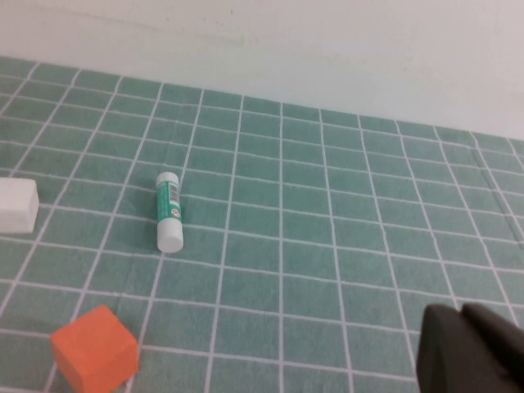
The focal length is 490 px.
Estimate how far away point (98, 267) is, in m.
0.388
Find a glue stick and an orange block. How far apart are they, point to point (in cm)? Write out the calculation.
Glue stick: pixel (169, 237), depth ≈ 40.0 cm
Orange block: pixel (95, 351), depth ≈ 29.2 cm
Offset across the image ≈ 6.4 cm
Depth offset = 40.0 − 29.2 = 10.8 cm
Distance = √(offset across the image² + depth offset²) = √(6.4² + 10.8²) = 12.6 cm
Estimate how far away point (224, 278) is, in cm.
40.0
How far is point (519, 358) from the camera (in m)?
0.087
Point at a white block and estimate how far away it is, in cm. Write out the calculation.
Location: (19, 196)
Edges: (19, 178), (19, 232)
Size in pixels = 232 − 178 = 54 px
Actual size ≈ 4.4 cm
Distance from the camera = focal length × actual size / size in pixels = 490 × 4.4 / 54 = 39.9 cm
